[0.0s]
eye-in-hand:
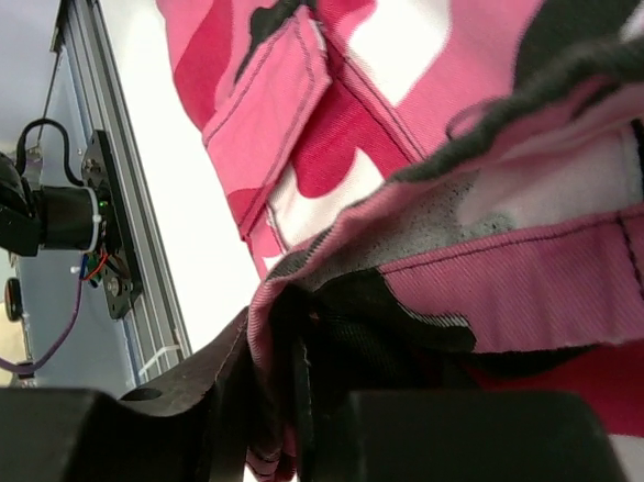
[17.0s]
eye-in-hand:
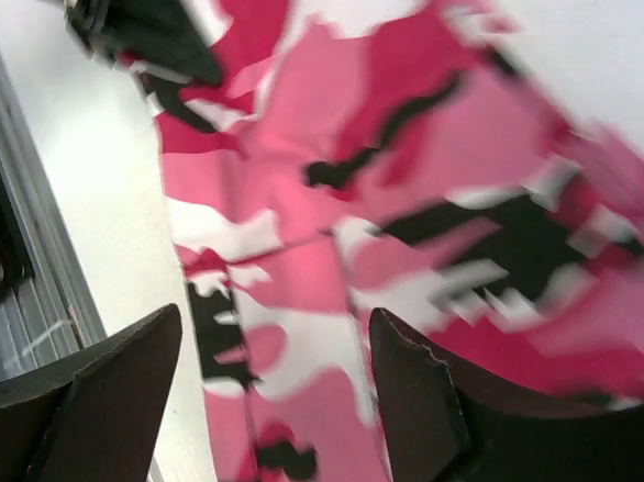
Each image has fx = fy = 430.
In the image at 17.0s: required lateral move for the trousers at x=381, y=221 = right
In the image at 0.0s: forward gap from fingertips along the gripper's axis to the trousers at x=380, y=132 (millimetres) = 64
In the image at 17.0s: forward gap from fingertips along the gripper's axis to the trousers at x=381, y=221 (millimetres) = 100
